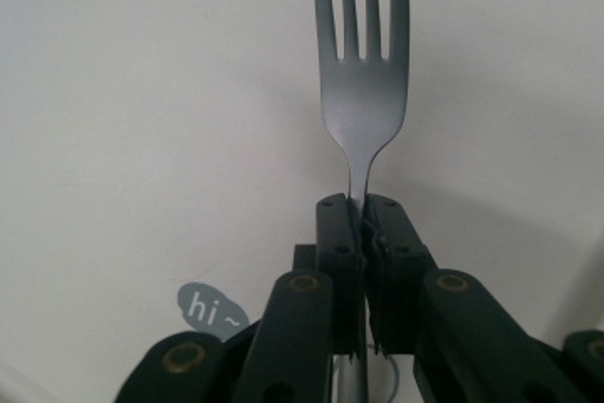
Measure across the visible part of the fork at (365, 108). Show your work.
Real span ≈ 1.9 cm
Edges: (322, 108), (405, 108)
Apparent span = 405 - 322 = 83 px
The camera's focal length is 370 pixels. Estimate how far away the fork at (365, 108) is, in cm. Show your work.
Depth = focal length × real span / apparent span = 370 × 1.9 / 83 = 8.5 cm
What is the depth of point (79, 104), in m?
0.157
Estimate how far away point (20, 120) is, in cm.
16.2
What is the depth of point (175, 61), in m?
0.149
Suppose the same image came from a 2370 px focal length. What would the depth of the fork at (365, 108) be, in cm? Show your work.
Depth = focal length × real span / apparent span = 2370 × 1.9 / 83 = 54.3 cm
